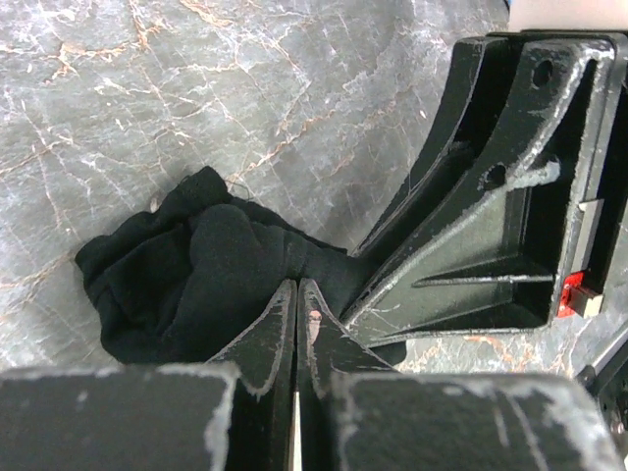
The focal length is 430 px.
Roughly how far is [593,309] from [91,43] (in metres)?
0.207

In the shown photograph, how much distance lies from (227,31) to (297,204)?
8.2 centimetres

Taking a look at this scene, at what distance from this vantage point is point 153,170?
0.534ft

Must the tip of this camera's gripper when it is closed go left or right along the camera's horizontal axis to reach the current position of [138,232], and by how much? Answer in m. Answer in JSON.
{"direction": "left", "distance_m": 0.058}

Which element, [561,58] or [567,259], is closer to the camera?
[561,58]

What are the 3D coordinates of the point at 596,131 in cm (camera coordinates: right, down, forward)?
(8.4, -3.1, 12.7)

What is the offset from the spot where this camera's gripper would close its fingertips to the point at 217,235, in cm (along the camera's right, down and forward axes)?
(-3.0, -1.9, 0.5)

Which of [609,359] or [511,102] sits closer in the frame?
[511,102]

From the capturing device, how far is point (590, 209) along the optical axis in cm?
14.0

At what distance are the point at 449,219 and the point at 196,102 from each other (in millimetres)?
111

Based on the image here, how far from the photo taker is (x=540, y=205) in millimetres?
147

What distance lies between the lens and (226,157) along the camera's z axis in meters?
0.181

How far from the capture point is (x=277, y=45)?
0.656 feet

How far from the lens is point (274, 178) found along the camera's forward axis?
0.194m

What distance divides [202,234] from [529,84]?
0.387ft

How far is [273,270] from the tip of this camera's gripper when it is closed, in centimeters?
1.1

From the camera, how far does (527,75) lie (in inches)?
5.14

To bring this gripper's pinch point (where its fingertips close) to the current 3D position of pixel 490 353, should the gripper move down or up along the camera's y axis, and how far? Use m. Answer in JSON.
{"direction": "down", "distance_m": 0.058}

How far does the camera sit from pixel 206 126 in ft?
0.579

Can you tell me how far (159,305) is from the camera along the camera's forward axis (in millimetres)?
150

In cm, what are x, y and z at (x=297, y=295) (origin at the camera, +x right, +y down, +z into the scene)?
(-0.5, 1.8, 12.7)

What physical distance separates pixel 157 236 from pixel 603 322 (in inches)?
15.18

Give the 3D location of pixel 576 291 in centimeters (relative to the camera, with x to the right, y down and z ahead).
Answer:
(9.5, 2.1, 15.6)

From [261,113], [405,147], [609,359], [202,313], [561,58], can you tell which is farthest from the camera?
[609,359]

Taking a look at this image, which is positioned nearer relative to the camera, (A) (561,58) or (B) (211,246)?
(A) (561,58)

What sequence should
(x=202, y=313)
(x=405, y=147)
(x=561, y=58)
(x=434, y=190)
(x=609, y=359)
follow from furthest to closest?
1. (x=609, y=359)
2. (x=405, y=147)
3. (x=434, y=190)
4. (x=202, y=313)
5. (x=561, y=58)
